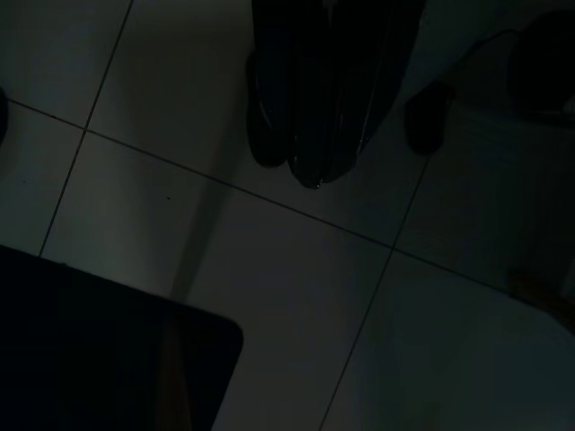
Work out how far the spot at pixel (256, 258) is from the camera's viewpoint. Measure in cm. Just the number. 63.5
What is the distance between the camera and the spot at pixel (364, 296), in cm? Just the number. 66.2
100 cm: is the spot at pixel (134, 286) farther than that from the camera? no
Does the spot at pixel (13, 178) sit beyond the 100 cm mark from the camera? no
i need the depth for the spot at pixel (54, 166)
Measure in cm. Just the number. 59.0
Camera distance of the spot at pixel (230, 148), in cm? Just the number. 60.9
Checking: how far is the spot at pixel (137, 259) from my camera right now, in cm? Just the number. 61.7
